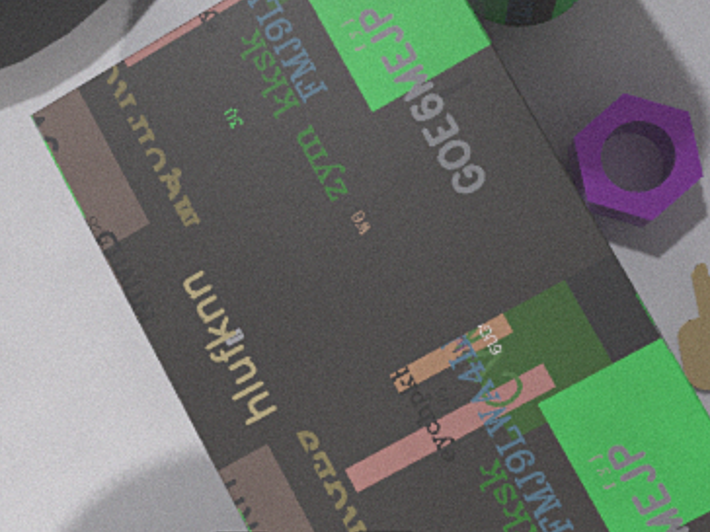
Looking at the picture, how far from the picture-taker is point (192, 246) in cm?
32.4

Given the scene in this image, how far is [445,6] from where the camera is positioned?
0.323m

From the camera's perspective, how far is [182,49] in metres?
0.329

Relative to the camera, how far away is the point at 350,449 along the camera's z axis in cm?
31.5

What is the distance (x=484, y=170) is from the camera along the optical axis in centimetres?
31.8

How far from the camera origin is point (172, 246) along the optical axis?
1.065 ft

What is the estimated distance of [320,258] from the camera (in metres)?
0.320

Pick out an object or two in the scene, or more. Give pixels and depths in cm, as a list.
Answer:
- box [402, 310]: 31.7 cm
- nut [660, 133]: 36.6 cm
